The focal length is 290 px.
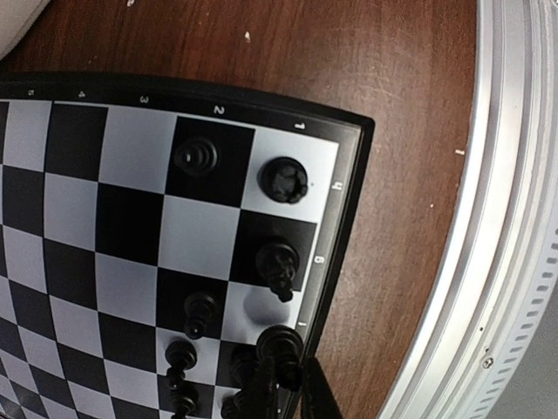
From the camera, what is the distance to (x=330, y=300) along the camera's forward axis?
127 millimetres

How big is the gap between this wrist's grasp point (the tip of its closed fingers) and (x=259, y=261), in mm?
43

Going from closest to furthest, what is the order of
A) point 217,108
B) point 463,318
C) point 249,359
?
point 217,108
point 249,359
point 463,318

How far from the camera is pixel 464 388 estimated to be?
17.1cm

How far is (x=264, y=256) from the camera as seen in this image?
0.370 ft

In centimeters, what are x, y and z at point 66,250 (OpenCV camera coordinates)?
(-10.2, 1.5, 11.0)

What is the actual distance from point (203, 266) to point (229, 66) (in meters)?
0.086

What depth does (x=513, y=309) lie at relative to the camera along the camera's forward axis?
15.8 centimetres

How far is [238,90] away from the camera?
0.104 meters

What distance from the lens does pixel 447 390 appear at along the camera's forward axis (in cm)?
17.0

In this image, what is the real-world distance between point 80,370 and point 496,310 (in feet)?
0.869

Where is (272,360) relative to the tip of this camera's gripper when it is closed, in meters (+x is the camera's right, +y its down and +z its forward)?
(-0.006, -0.007, -0.005)

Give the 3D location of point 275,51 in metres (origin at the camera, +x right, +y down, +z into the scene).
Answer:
(-0.005, -0.073, 0.115)

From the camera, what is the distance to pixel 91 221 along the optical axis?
108 millimetres

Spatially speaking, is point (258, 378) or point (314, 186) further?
point (314, 186)

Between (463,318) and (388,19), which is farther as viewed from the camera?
(463,318)

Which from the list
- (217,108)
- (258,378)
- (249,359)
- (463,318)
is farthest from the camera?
(463,318)

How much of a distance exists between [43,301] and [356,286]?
16.7 centimetres

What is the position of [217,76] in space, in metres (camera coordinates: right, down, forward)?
(-0.030, -0.061, 0.115)

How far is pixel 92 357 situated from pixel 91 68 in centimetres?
14.9

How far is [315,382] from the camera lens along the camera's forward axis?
2.92 inches

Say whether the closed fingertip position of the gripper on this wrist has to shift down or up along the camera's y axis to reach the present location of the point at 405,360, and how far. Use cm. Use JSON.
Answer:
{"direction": "down", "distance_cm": 3.8}

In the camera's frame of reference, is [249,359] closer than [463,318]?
Yes

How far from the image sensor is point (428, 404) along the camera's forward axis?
0.173 meters

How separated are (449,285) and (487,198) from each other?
0.055 metres

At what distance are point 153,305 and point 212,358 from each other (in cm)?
3.8

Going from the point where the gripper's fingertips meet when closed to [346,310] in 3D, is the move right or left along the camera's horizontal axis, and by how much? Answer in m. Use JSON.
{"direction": "right", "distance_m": 0.030}
